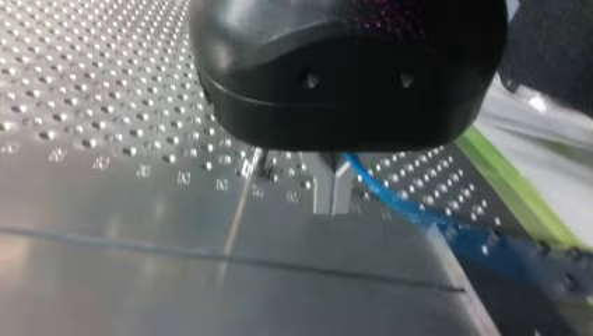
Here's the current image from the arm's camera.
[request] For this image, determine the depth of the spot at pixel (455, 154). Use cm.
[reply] Roughly 37.2 cm.
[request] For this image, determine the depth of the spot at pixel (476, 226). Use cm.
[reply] Roughly 28.0 cm.
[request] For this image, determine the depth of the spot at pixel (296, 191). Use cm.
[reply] Roughly 24.7 cm.
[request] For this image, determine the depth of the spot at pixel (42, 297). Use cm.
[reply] Roughly 14.5 cm.
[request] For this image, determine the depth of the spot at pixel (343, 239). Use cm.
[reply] Roughly 22.4 cm.
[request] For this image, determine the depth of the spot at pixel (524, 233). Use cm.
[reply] Roughly 29.3 cm.
